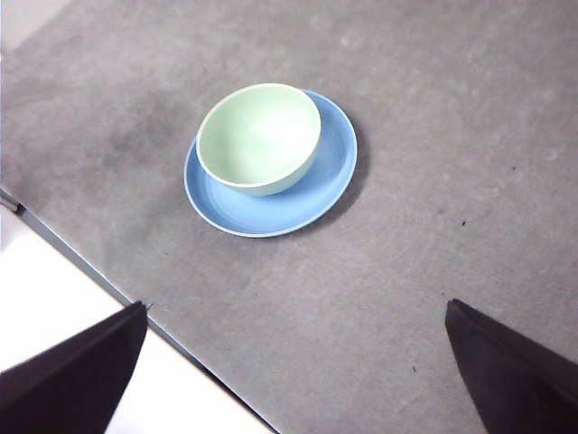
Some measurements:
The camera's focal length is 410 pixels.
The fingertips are 10.3 inches off the table.
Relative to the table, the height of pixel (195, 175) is 0.7 inches.
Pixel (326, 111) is 0.8 inches above the table.
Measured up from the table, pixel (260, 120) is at 1.1 inches.
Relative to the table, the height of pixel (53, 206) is 0.0 inches.
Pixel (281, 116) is 1.2 inches above the table.
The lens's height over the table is 15.1 inches.
